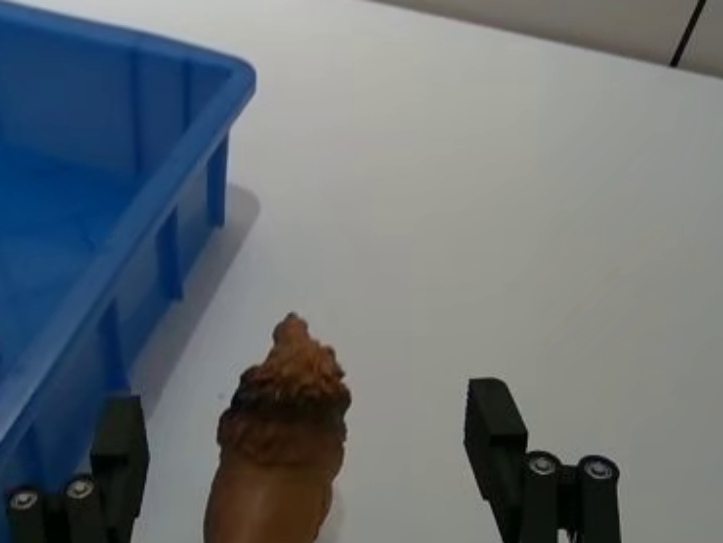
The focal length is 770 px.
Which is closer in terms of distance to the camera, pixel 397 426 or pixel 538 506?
pixel 538 506

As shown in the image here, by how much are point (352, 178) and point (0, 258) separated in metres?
0.166

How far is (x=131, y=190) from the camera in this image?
0.335m

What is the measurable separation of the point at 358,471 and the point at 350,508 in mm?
14

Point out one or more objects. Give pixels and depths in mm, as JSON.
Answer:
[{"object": "table", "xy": [598, 231], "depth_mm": 375}]

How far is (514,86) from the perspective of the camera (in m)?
0.459

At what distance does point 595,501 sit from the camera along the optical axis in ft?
0.501

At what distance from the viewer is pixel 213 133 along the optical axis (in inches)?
10.38

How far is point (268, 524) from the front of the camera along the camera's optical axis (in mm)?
189

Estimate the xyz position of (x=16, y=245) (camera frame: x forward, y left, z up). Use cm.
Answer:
(30.4, 14.2, 1.1)

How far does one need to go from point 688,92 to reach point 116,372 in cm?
38.7

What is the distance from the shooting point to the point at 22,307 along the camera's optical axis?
28.3cm

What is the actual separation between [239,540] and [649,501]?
0.501 ft

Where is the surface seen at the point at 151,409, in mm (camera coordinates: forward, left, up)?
(264, 73, -47)

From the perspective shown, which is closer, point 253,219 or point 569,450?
point 569,450

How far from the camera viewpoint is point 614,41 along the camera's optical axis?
508 millimetres

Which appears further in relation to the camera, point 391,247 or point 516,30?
point 516,30

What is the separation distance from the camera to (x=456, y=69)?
18.25 inches
